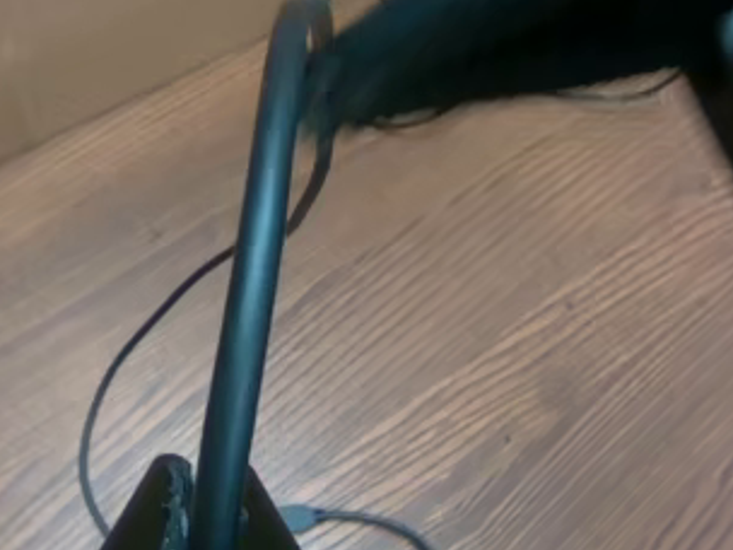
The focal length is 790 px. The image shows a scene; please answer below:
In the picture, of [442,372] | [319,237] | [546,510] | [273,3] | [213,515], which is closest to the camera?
[213,515]

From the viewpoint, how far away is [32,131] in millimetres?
650

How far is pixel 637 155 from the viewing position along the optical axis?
2.571 ft

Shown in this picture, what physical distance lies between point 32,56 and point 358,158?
300mm

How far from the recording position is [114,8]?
2.033 ft

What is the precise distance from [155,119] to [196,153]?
57mm

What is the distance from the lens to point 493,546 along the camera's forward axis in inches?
22.14

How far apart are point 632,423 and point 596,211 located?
196 millimetres

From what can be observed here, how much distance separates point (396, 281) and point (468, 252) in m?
0.07

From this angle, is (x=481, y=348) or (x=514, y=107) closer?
(x=481, y=348)

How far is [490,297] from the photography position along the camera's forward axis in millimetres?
668

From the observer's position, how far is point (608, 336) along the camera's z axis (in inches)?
26.35

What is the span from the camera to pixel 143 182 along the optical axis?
2.181 ft

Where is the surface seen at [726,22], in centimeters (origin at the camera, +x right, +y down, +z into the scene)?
(5.9, -4.2, 14.1)

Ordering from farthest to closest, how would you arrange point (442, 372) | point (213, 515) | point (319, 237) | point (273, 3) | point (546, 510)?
point (273, 3)
point (319, 237)
point (442, 372)
point (546, 510)
point (213, 515)

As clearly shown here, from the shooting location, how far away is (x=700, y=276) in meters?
0.72

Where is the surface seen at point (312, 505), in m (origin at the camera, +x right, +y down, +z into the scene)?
(-0.039, 0.157, 0.550)

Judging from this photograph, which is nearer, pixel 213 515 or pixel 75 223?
pixel 213 515

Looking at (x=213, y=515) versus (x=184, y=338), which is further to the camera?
(x=184, y=338)

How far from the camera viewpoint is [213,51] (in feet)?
2.46

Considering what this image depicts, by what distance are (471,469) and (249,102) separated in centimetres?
38.2

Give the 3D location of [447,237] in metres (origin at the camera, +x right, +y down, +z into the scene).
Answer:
(0.065, -0.033, 0.693)

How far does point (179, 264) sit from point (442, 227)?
8.97 inches
